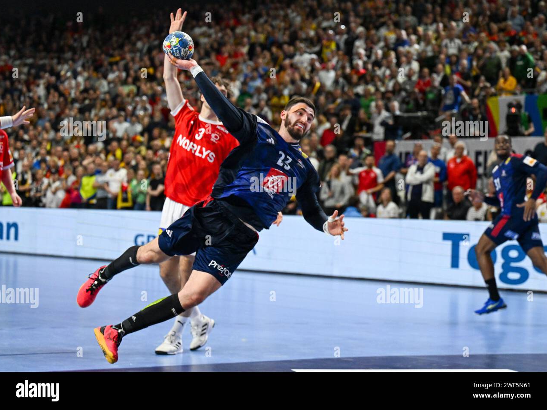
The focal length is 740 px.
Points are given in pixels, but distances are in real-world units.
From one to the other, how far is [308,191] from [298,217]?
8.73m

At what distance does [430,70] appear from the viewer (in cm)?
1681

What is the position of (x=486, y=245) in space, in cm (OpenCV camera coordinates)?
(285, 54, 994)

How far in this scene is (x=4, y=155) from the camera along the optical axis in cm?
849

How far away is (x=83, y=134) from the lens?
71.4 feet

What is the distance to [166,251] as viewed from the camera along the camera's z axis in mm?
5828

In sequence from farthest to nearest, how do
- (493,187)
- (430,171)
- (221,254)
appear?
(430,171), (493,187), (221,254)

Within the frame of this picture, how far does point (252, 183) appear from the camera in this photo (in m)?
5.77

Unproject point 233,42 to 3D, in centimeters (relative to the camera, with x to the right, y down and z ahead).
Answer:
(-124, -500, 2281)

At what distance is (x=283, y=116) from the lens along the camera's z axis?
5.97 meters

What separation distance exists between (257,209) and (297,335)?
2.54 meters

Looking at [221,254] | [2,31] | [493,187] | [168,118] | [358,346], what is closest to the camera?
[221,254]

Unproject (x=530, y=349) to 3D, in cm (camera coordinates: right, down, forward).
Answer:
(256, 144, 741)

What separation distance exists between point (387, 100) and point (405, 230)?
393 centimetres

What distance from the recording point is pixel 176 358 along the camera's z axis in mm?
6519

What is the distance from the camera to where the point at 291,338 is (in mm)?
7688

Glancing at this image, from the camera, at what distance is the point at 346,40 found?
761 inches

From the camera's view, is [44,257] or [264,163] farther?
[44,257]

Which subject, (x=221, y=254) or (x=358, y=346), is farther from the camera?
(x=358, y=346)

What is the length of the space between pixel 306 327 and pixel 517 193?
11.8 feet

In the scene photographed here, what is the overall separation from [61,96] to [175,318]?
18868 millimetres

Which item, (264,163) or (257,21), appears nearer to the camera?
(264,163)

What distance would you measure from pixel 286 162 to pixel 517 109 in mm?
9586
